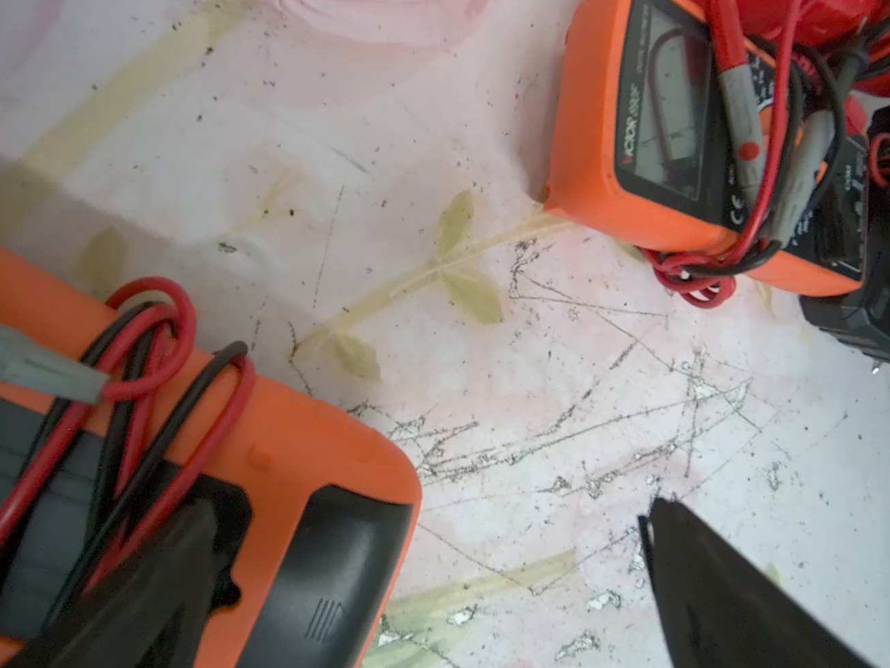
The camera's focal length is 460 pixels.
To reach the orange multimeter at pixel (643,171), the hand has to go right.
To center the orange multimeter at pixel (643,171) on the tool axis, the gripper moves 69 mm to the right and 48 mm up.
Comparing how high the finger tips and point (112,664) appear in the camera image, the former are higher.
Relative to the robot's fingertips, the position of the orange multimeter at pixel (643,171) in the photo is higher.
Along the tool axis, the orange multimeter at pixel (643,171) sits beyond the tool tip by 86 mm.
